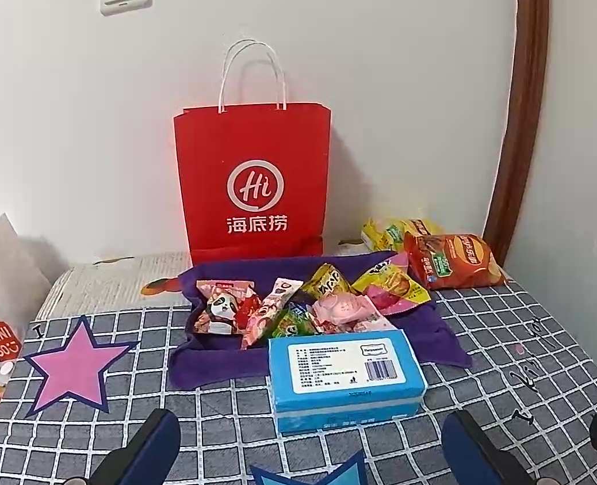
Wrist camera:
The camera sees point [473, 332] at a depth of 468 millimeters.
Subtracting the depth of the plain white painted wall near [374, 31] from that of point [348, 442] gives -251 millimeters.
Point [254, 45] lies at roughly 541 millimeters from the camera.
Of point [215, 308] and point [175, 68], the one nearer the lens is point [215, 308].
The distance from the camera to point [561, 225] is 611 millimeters.
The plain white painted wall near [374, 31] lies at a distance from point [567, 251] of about 584 millimeters.
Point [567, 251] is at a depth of 597 millimeters.
